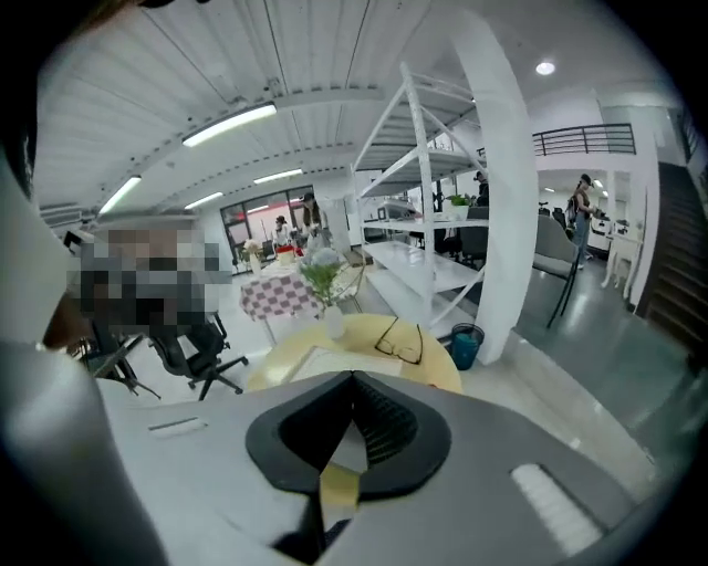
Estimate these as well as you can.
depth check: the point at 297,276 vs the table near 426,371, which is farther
the point at 297,276

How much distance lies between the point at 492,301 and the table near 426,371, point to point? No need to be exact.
approximately 3 feet

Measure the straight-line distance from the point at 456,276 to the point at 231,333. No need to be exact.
approximately 9 feet

